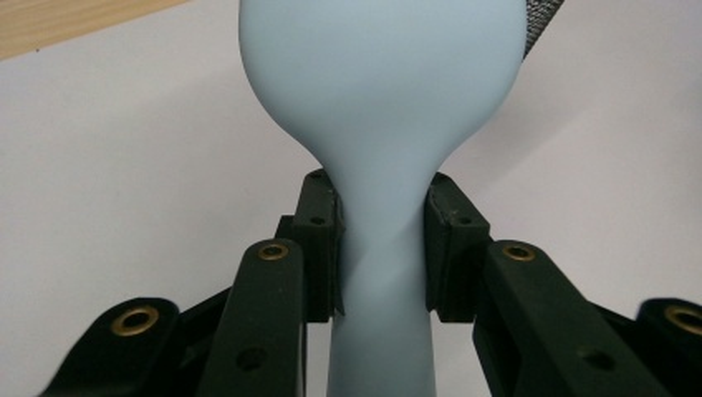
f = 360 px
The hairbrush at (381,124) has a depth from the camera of 87 millimeters.
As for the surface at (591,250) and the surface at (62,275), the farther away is the surface at (591,250).
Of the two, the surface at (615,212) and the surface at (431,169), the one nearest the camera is the surface at (431,169).
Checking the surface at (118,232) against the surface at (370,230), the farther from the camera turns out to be the surface at (118,232).
